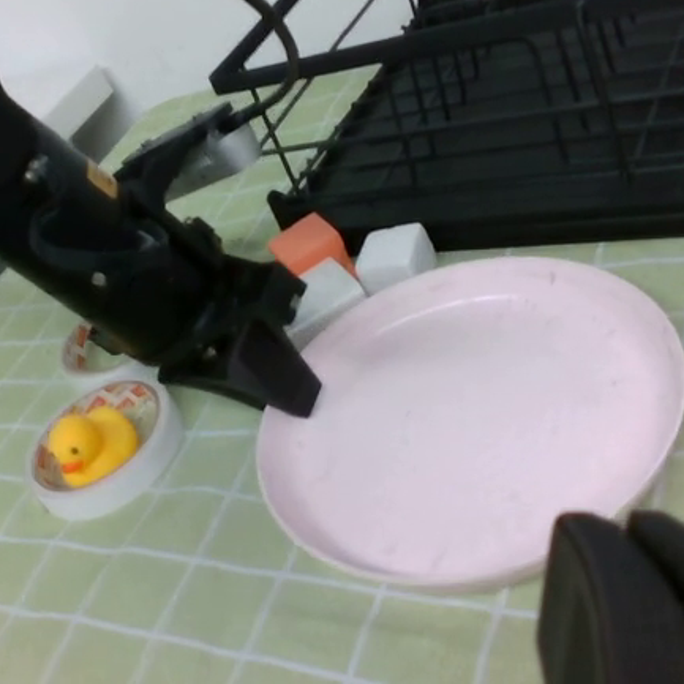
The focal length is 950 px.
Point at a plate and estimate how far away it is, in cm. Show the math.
Position in the image: (474, 417)
Edges: (293, 539), (652, 300)
Span in pixels = √((652 − 293)² + (539 − 300)²) = 431 px
True span ≈ 19.4 cm
Distance from the camera = focal length × true span / span in pixels = 950 × 19.4 / 431 = 42.8 cm
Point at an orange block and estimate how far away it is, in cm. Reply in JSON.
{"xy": [308, 247], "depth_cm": 53.6}
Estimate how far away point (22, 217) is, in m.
0.388
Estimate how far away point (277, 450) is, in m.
0.474
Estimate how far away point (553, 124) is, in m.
0.491
